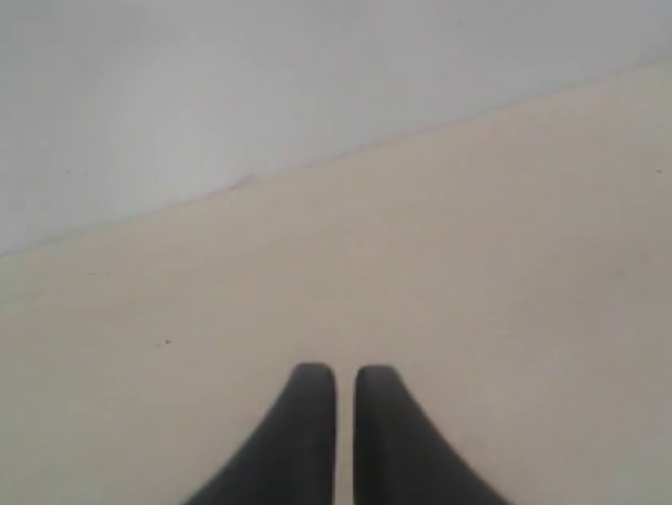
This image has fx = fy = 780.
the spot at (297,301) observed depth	47.2 cm
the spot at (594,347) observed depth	44.1 cm
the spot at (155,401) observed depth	39.1 cm
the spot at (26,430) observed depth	37.3 cm
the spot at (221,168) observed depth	57.6 cm
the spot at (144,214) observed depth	55.7 cm
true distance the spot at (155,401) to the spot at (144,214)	19.9 cm
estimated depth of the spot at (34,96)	47.4 cm
